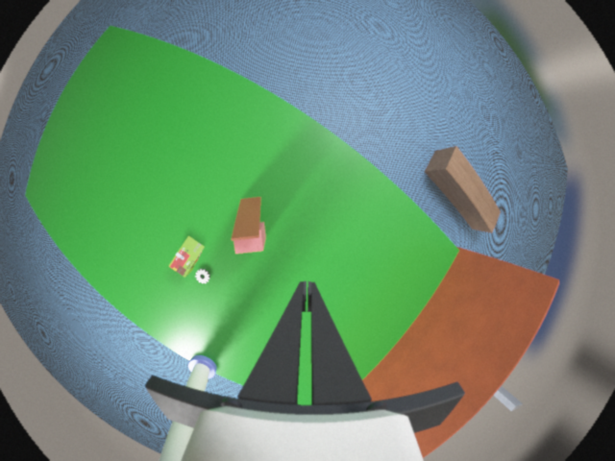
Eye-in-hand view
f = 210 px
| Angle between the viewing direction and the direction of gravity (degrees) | 12 |
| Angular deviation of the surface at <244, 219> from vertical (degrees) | 23 |
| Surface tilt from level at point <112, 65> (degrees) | 0 |
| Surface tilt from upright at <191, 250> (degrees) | 55 |
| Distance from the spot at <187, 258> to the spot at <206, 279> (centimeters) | 7 |
